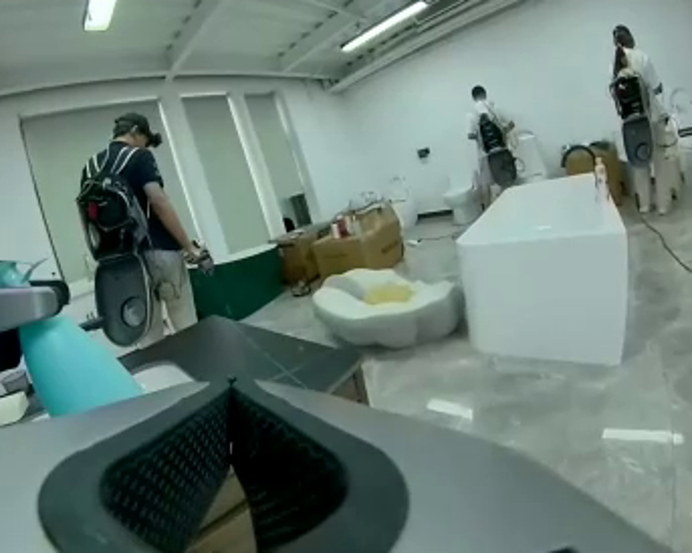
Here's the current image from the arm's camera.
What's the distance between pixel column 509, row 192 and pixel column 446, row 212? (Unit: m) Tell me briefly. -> The distance is about 2.71 metres.
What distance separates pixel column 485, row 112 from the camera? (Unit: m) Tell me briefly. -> Depth: 3.47 metres.
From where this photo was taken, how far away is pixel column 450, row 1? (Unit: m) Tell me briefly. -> It's roughly 3.05 metres from the lens.
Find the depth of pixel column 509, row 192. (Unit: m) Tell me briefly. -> It's about 2.31 metres away.
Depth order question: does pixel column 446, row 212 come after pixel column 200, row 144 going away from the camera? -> Yep.
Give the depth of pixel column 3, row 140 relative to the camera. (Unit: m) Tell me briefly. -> I'd say 1.34 metres.
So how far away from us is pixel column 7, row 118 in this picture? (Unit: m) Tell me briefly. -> Approximately 1.33 metres.
